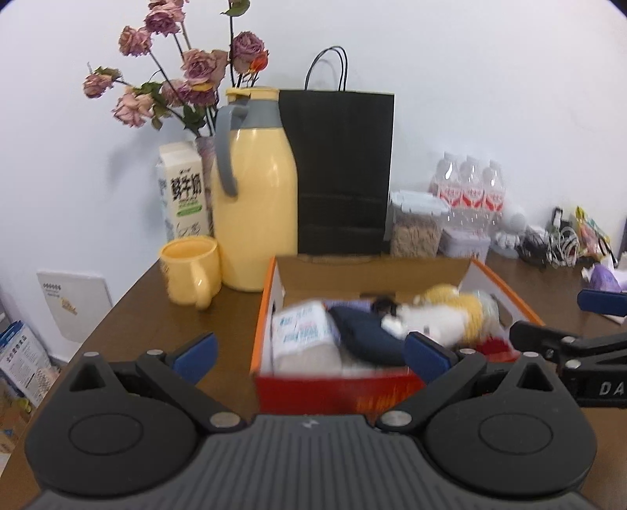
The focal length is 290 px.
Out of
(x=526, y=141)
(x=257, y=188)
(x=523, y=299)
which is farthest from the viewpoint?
(x=526, y=141)

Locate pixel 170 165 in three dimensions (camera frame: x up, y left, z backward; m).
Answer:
(0.170, 0.249, -0.454)

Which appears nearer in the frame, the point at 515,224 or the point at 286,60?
the point at 286,60

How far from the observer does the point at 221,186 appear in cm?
40.2

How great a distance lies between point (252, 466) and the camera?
4.5 cm

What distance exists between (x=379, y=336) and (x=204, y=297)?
0.784 feet

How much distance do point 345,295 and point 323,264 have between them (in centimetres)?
6.5

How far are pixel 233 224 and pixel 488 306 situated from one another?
37.7 centimetres

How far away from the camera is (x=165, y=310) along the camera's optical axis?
1.348 ft

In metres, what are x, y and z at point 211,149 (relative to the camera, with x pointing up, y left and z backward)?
(0.209, 0.186, -0.492)

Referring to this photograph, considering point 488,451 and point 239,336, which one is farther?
point 239,336

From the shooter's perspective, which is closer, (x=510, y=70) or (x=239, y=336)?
(x=239, y=336)

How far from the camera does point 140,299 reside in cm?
43.0

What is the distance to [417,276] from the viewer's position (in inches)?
17.72

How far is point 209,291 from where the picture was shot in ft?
1.266

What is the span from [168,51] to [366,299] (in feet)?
2.334

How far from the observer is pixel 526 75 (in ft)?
1.581

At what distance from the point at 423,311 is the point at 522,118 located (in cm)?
63.8

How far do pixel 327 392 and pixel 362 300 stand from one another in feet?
0.737

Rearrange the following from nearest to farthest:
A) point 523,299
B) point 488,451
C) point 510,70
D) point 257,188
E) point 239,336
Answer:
1. point 488,451
2. point 239,336
3. point 257,188
4. point 523,299
5. point 510,70

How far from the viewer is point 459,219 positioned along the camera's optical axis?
2.020 feet

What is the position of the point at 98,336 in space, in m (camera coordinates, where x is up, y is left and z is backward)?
(-0.110, 0.313, -0.336)

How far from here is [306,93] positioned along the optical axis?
0.480 m
